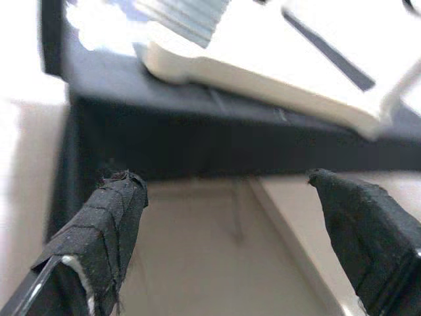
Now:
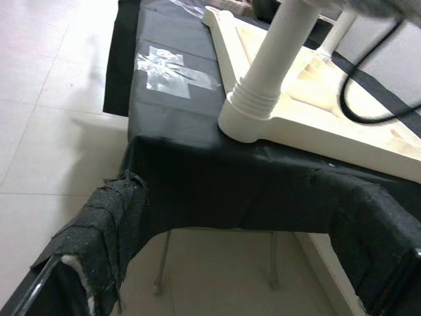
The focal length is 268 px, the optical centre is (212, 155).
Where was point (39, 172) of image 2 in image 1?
out of view
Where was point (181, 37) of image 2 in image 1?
out of view
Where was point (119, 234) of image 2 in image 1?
on the gripper
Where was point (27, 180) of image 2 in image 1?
out of view
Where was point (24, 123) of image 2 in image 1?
out of view
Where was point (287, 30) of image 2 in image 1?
out of view
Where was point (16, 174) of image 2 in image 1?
out of view
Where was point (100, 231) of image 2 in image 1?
on the gripper
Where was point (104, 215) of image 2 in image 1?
on the gripper
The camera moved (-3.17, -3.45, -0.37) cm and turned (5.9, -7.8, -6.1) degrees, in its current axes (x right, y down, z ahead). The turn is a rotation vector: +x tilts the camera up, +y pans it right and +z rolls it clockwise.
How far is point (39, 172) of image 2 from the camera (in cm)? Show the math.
Match in image 1: out of view, so can't triangulate
Estimated depth ≈ 97.9 cm
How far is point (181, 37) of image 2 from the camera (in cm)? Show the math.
Match in image 1: out of view, so can't triangulate
Estimated depth ≈ 51.4 cm
